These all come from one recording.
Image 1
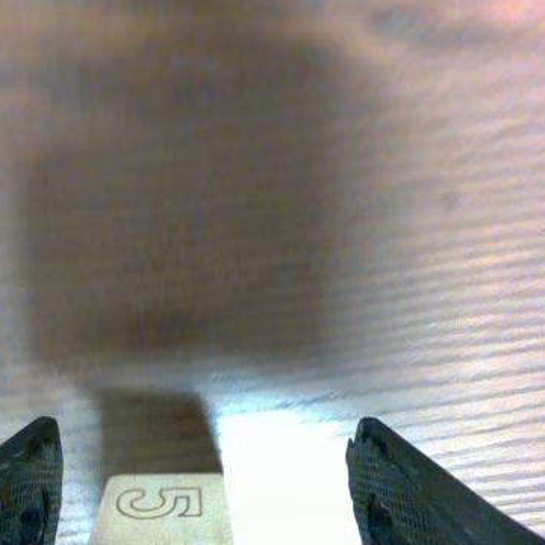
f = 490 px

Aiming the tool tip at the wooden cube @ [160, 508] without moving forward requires 8 mm to the left and 23 mm down.
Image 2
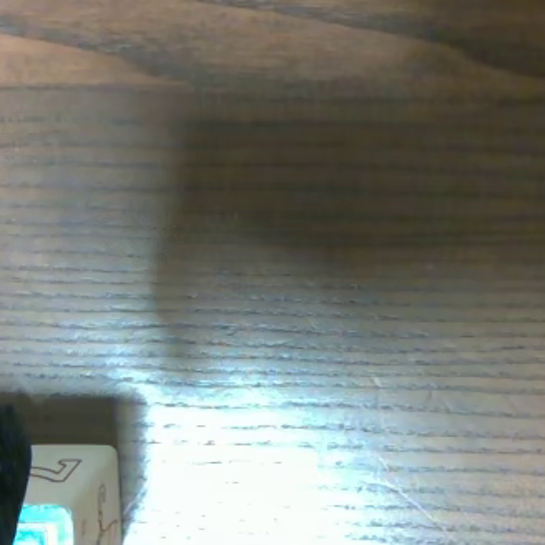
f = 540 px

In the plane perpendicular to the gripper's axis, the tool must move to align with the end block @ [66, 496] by 50 mm to the left and 32 mm down.
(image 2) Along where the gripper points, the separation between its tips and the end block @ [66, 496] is 15 mm.
